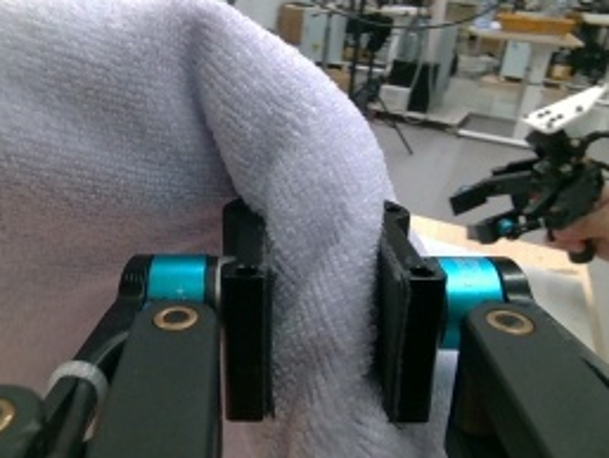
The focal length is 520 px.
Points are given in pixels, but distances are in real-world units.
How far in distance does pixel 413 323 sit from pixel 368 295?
0.011m

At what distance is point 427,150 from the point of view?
3.081 meters

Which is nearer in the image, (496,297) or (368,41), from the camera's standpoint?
(496,297)

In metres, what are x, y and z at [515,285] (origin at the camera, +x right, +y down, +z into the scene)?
(0.033, 0.009, 0.085)

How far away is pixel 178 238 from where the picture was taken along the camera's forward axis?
0.105 meters

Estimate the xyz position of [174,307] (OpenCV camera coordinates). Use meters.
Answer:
(-0.019, 0.011, 0.072)

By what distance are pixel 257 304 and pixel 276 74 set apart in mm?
41

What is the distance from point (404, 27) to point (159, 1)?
374.2 cm

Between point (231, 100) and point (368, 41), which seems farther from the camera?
point (368, 41)

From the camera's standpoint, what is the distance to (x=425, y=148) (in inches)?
123.76

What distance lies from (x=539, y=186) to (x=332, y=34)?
3670 mm

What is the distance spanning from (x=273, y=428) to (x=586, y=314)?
0.536m

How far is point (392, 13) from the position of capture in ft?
11.930

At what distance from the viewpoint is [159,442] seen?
0.166 ft

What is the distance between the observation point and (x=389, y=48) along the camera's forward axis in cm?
365.1

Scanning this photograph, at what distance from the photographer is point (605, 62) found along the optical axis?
4349 mm

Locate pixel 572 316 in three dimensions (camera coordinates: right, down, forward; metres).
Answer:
(0.263, 0.086, 0.533)

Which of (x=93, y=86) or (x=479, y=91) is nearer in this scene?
(x=93, y=86)

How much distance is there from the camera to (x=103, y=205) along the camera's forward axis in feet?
0.319

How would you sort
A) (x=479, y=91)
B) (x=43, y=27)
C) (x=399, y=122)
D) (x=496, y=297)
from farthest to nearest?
1. (x=479, y=91)
2. (x=399, y=122)
3. (x=43, y=27)
4. (x=496, y=297)

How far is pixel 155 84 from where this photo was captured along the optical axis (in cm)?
10.9

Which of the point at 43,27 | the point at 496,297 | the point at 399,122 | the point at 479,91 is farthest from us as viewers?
the point at 479,91

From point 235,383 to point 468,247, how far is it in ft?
2.037
